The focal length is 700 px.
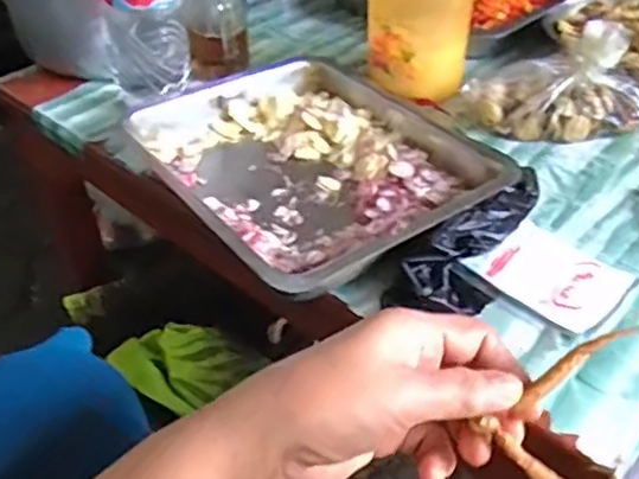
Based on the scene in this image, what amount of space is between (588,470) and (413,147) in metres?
0.35

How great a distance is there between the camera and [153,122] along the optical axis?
2.388 ft

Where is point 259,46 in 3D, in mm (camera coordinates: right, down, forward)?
(-81, -257, 938)

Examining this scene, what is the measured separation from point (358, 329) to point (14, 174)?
3.660 ft

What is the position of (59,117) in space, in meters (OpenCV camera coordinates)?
(-0.296, -0.138, 0.802)

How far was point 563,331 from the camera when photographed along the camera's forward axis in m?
0.55

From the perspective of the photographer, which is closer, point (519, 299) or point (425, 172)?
point (519, 299)

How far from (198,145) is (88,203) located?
0.43m

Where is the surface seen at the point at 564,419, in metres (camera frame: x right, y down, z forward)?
(0.170, 0.124, 0.486)

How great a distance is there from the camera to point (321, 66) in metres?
0.81

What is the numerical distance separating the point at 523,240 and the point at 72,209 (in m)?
0.77

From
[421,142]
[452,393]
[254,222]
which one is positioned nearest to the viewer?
[452,393]

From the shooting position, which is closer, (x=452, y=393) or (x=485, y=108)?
(x=452, y=393)

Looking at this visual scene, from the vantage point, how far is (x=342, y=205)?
2.174 ft

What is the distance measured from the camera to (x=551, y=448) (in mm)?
466

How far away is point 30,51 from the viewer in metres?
0.89

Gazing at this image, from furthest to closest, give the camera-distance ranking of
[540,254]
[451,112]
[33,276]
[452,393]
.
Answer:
[33,276], [451,112], [540,254], [452,393]

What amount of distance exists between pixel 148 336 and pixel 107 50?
0.38 metres

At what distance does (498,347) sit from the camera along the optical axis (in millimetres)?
320

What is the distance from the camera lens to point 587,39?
0.73 meters

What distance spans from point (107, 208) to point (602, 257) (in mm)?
764

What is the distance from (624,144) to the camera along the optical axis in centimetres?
74.2

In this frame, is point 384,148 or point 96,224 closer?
point 384,148
